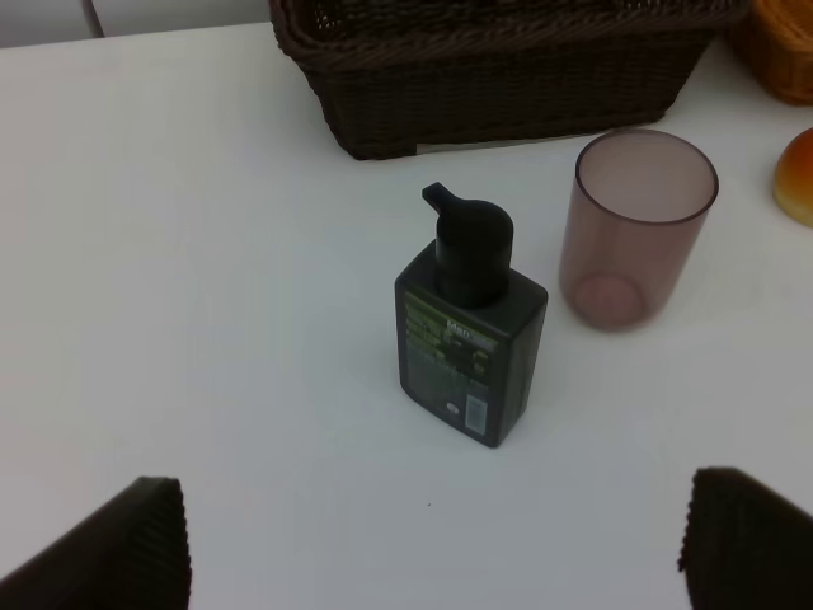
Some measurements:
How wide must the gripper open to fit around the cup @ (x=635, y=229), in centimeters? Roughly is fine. 7 centimeters
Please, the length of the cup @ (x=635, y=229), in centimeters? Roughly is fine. 11 centimeters
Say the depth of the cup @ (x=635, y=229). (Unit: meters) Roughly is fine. 0.36 meters
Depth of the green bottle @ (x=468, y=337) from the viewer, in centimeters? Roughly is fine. 33 centimeters
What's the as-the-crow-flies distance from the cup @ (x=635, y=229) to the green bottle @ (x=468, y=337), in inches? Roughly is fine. 4 inches
